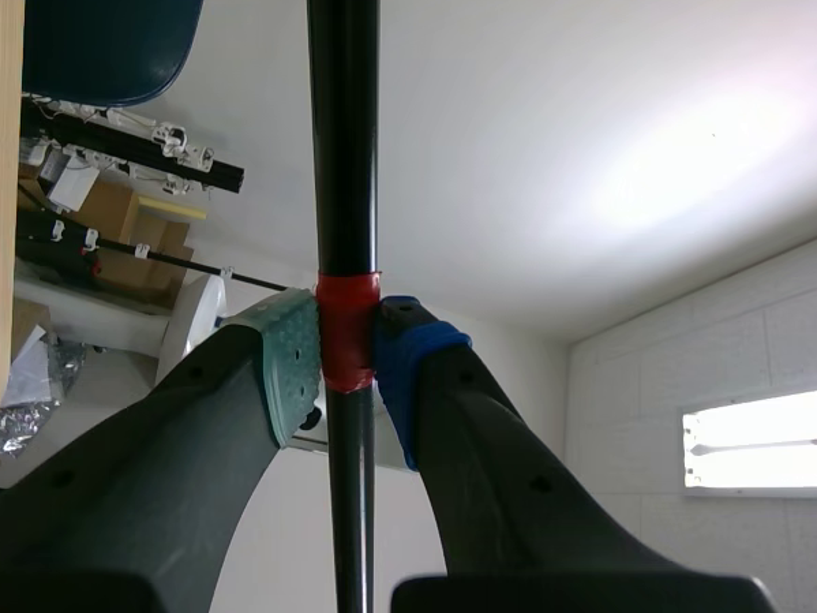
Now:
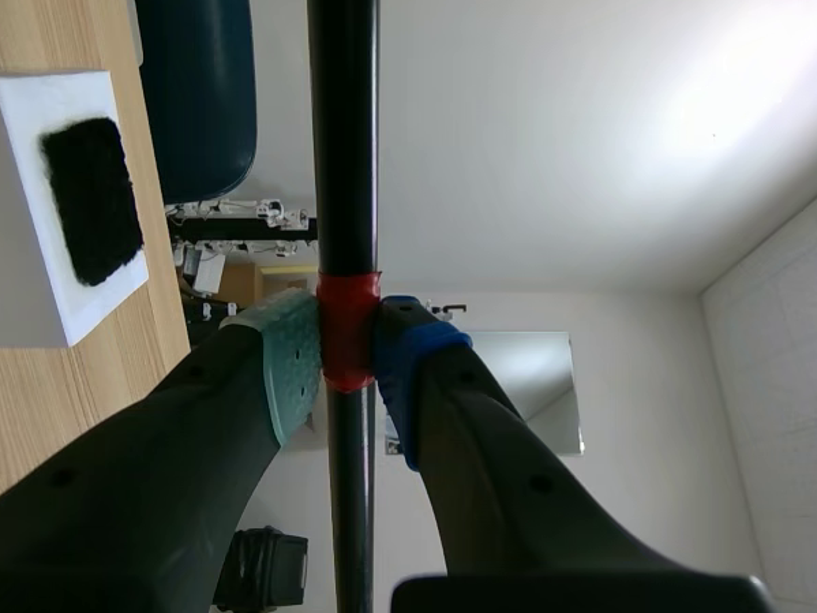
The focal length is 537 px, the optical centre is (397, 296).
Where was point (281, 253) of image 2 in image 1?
[169, 188]
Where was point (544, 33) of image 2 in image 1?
[529, 52]
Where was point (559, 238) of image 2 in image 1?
[466, 260]
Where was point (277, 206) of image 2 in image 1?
[180, 135]
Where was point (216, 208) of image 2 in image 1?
[103, 113]
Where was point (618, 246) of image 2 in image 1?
[517, 283]
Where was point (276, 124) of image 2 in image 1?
[205, 42]
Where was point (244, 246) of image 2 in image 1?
[126, 167]
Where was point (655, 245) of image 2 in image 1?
[549, 292]
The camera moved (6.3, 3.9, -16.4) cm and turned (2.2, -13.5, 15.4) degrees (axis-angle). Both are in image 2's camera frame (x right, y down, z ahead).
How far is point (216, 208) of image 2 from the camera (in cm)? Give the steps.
In image 1: (103, 113)
Lens distortion: small
With the camera's turn undone = (103, 113) rotated by (-2.2, 13.5, -15.4) degrees = (222, 212)
Shift in x = 222 − 216 = 6 px, too small to triangulate
Depth ≈ 195.8 cm
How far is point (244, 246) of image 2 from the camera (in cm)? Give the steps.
In image 1: (126, 167)
Lens distortion: small
With the camera's turn undone = (126, 167) rotated by (-2.2, 13.5, -15.4) degrees = (251, 252)
Shift in x = 251 − 244 = 7 px, too small to triangulate
Depth ≈ 217.6 cm
